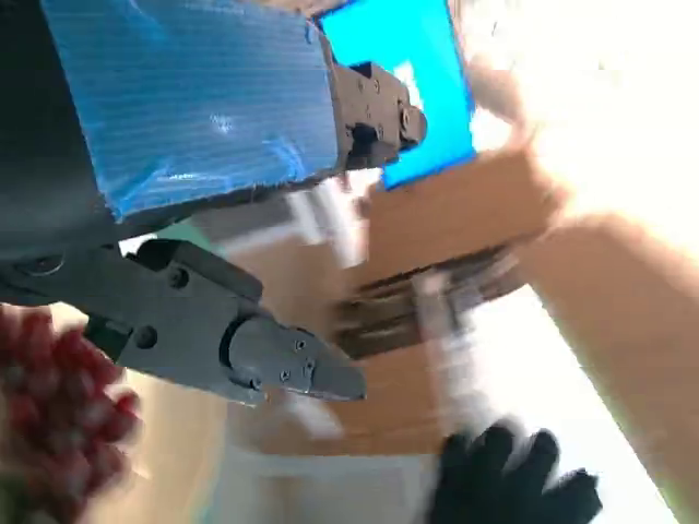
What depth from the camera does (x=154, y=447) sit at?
348mm

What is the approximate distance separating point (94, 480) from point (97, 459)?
1.2 centimetres

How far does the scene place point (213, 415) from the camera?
14.87 inches

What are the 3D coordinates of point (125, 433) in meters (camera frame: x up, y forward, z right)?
(-0.110, 0.275, -0.145)

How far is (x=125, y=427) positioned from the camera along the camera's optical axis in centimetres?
27.6

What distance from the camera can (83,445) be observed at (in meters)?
0.26

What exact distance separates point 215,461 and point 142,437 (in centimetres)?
6.3

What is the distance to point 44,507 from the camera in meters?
0.24

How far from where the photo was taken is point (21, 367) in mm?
255

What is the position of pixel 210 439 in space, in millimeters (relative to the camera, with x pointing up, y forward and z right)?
(-150, 366, -118)

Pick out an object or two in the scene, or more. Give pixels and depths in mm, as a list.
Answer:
- grapes (55, 438): 252 mm

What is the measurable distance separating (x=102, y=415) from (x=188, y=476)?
0.361 ft

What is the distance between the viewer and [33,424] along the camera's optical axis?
25.1 centimetres

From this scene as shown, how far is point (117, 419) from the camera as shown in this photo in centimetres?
27.3
